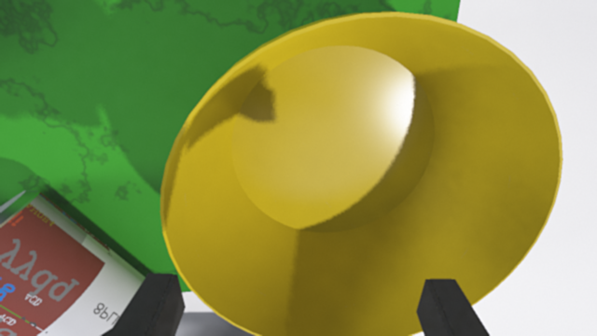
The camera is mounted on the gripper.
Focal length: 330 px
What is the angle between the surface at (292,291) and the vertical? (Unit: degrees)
12
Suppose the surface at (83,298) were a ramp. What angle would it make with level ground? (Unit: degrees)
57
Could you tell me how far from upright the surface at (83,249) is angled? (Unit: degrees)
3
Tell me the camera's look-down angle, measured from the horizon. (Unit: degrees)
61
